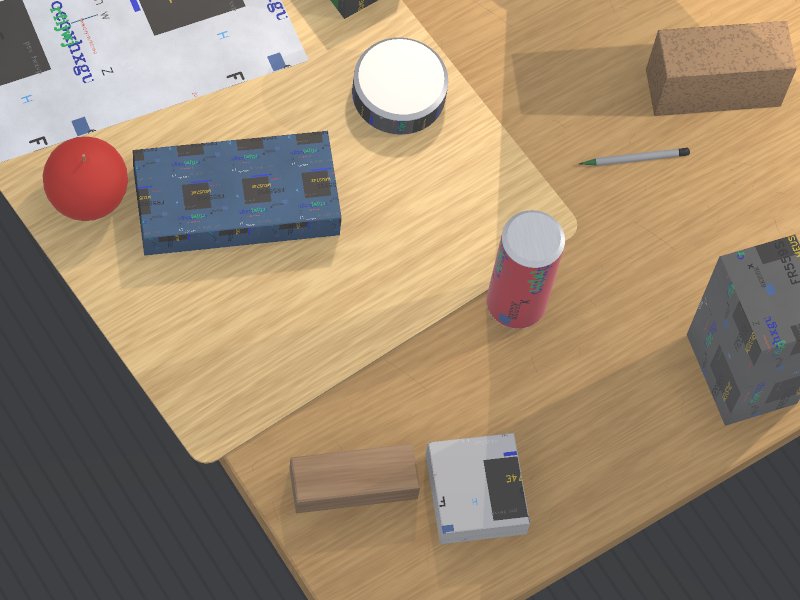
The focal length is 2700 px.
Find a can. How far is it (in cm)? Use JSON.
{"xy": [525, 269], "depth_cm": 224.6}
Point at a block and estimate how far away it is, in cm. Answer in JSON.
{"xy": [354, 478], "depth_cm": 226.2}
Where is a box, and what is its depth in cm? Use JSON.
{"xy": [720, 68], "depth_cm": 240.2}
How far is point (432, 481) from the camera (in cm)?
228.1
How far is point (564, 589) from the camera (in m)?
3.11
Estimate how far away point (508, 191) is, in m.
2.42
